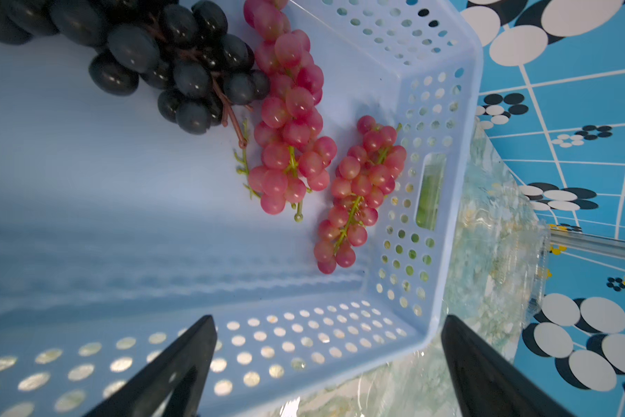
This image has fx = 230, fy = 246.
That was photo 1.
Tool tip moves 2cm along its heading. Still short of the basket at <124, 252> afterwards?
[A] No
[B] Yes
B
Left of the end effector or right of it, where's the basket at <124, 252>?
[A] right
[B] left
B
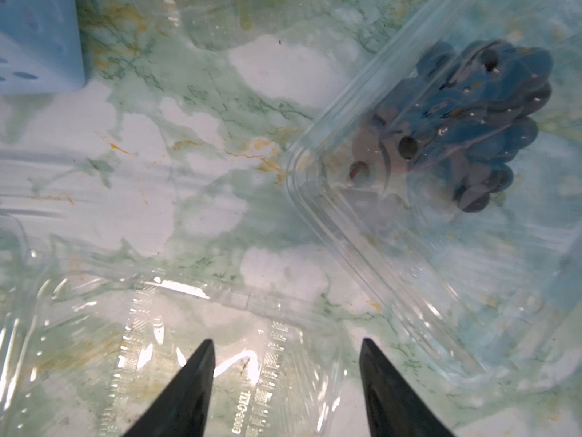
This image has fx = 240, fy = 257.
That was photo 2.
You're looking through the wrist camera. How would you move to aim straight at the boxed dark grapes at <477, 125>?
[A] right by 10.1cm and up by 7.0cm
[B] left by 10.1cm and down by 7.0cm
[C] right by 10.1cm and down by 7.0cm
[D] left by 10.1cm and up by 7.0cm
A
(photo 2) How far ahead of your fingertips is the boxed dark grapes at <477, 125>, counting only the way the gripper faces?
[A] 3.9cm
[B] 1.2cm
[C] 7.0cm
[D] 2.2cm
C
